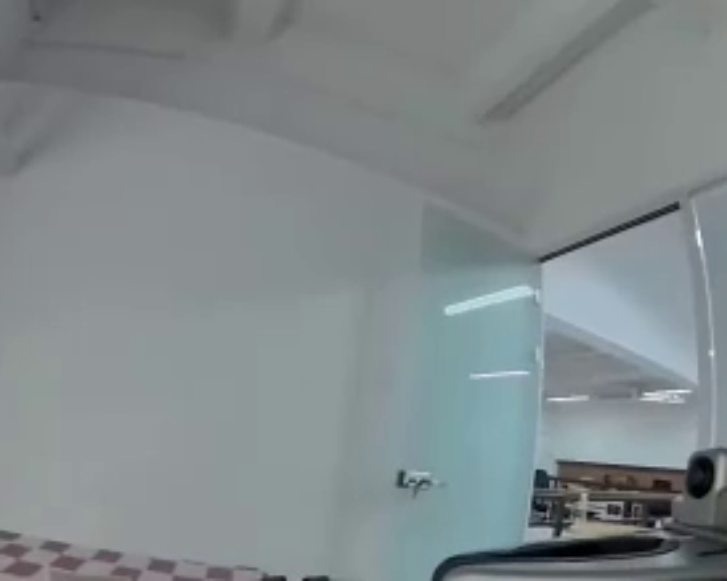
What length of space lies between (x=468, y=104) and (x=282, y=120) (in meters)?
1.412

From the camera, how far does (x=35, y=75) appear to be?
61.57 inches

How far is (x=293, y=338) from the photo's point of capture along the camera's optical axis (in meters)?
1.706

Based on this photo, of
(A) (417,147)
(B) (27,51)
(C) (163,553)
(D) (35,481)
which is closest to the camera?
(D) (35,481)

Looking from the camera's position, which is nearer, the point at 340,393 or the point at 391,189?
the point at 340,393

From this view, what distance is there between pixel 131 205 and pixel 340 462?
1.441 meters

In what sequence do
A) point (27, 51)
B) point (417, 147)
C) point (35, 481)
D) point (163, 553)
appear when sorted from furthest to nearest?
point (417, 147) → point (27, 51) → point (163, 553) → point (35, 481)

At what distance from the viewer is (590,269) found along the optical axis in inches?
105.33

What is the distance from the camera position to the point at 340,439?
1.671 m

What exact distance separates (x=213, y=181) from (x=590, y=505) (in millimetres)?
3185

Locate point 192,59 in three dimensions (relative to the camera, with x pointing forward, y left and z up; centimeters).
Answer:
(200.0, 87.2, 130.0)

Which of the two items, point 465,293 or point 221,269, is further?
point 465,293

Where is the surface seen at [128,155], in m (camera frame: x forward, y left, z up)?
(1.597, 1.001, 0.642)

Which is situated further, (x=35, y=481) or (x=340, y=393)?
(x=340, y=393)

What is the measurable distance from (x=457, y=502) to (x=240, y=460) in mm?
1077

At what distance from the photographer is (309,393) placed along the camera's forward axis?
65.64 inches

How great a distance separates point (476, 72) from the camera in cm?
264.4

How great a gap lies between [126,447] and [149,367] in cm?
32.8

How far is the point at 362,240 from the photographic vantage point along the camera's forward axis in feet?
6.551

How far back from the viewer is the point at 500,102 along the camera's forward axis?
2.755 meters

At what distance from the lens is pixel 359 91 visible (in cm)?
245.1

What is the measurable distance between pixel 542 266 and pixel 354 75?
1.648 meters

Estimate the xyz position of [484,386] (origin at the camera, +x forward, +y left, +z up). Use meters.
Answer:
(2.031, -0.635, -0.476)
